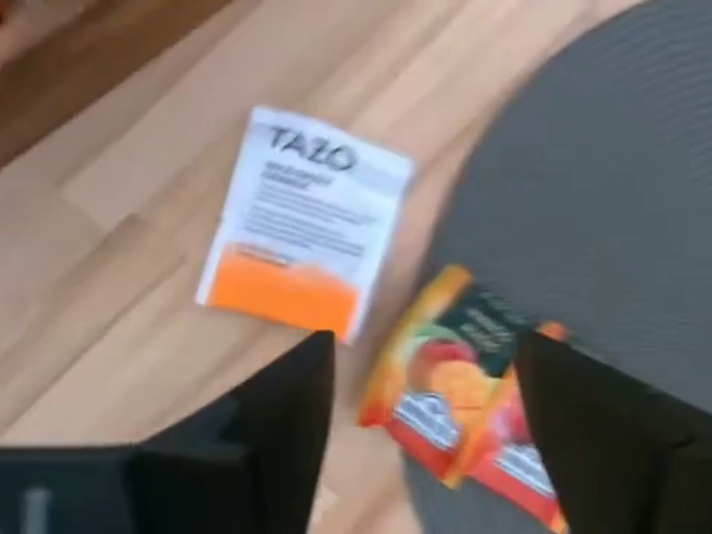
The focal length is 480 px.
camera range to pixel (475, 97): 20.2 cm
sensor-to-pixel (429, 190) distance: 20.1 cm
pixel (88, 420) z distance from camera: 18.3 cm
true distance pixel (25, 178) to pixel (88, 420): 9.1 cm
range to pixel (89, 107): 18.1 cm
